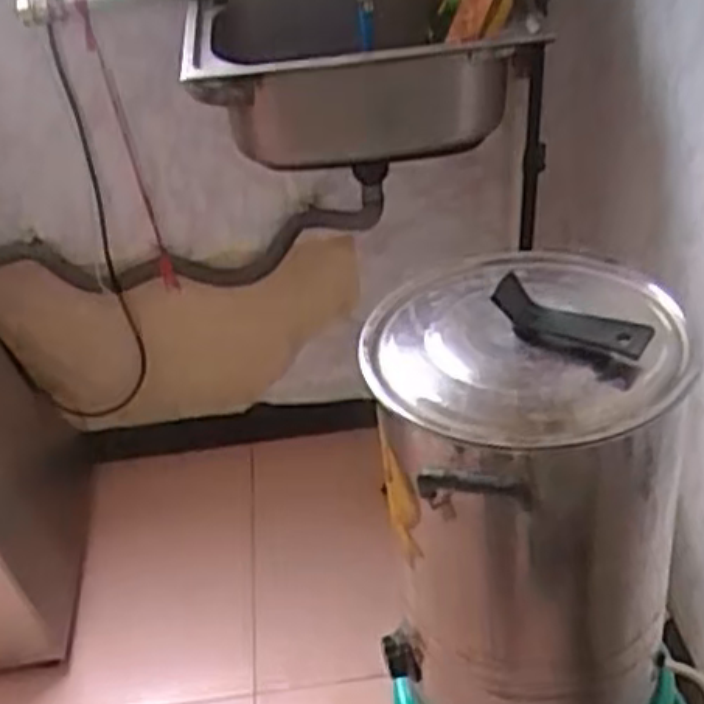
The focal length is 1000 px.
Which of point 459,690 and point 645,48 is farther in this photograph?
point 645,48

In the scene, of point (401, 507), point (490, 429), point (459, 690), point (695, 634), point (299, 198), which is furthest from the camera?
point (299, 198)

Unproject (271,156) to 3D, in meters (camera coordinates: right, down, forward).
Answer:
(-0.109, -0.265, 1.348)

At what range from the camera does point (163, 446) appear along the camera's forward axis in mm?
2043

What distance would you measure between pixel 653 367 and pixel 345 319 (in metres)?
1.113

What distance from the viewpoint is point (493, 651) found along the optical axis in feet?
2.715

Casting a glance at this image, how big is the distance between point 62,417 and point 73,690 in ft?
1.936

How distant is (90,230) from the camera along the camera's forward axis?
1.738 metres

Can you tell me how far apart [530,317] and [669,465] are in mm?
151

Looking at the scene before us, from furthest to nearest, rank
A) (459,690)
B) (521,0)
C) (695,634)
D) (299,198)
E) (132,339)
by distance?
1. (132,339)
2. (299,198)
3. (695,634)
4. (521,0)
5. (459,690)

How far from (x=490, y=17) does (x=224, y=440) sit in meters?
1.072

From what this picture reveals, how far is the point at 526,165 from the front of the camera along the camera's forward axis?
1.533 meters

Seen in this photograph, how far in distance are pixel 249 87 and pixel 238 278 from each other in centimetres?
58.9

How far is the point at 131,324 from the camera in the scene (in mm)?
1855

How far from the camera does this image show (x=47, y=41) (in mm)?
1513

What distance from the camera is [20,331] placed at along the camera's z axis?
6.185 feet

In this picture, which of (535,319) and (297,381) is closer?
(535,319)

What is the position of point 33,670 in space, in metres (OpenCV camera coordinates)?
(-0.513, 0.513, 1.602)

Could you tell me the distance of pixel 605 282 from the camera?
2.654 feet

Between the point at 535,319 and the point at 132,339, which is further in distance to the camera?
the point at 132,339

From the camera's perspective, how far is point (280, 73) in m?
1.198

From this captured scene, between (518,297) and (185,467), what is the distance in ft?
4.453

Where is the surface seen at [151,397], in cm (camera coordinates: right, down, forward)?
(-39.6, 8.9, 196.8)
